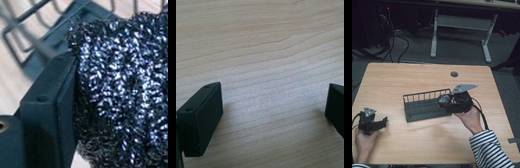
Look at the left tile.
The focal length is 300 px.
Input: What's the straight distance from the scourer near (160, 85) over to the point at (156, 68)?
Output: My estimate is 5 millimetres.
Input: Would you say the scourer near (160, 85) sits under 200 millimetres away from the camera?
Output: Yep.
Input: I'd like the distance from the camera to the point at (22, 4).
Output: 366 millimetres, roughly.
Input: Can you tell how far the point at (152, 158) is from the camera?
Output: I'd estimate 82 millimetres.
